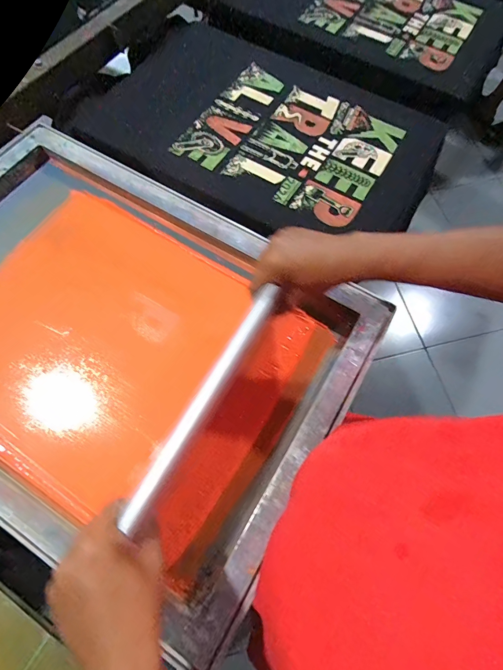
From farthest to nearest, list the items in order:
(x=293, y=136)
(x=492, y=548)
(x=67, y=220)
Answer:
1. (x=293, y=136)
2. (x=67, y=220)
3. (x=492, y=548)

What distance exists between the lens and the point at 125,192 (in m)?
0.56

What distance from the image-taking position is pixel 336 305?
49.0 centimetres

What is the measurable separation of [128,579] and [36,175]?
0.61 m

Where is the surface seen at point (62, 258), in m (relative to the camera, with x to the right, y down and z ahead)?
(-0.291, -0.118, 0.532)

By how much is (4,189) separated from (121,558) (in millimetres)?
585

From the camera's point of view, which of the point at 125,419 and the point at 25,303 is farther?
the point at 25,303

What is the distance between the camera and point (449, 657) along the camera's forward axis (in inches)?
6.63

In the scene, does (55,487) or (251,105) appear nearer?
(55,487)

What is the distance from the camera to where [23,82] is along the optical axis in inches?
25.15

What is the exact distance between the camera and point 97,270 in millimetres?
526

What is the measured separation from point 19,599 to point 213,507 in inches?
8.81

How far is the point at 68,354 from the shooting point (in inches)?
18.77

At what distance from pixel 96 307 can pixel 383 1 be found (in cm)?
98.5

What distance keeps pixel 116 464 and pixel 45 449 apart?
0.291ft

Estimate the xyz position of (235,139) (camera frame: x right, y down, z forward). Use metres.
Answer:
(-0.030, -0.357, 0.633)

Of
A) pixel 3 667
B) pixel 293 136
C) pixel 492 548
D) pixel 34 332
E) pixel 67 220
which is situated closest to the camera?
pixel 492 548

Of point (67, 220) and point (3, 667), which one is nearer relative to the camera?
point (3, 667)

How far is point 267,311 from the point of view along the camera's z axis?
0.37 meters

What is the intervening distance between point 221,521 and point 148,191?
19.46 inches

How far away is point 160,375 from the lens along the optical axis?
0.47m

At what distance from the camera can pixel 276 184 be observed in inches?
23.67

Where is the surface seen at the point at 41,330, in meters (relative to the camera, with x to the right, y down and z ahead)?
(-0.298, -0.007, 0.491)
